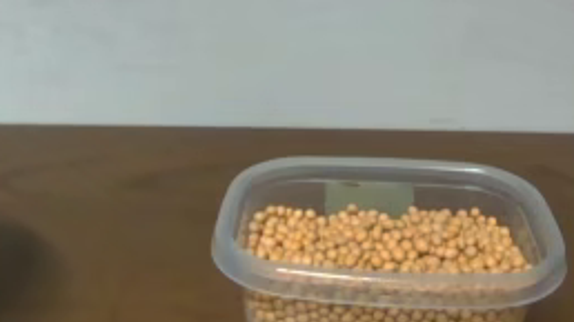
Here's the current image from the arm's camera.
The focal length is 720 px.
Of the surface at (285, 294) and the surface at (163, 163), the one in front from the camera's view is the surface at (285, 294).
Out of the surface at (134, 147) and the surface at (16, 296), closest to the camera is the surface at (16, 296).
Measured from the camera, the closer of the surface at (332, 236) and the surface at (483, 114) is the surface at (332, 236).
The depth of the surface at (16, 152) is fifty-eight centimetres.
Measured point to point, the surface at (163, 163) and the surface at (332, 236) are twenty-four centimetres apart.
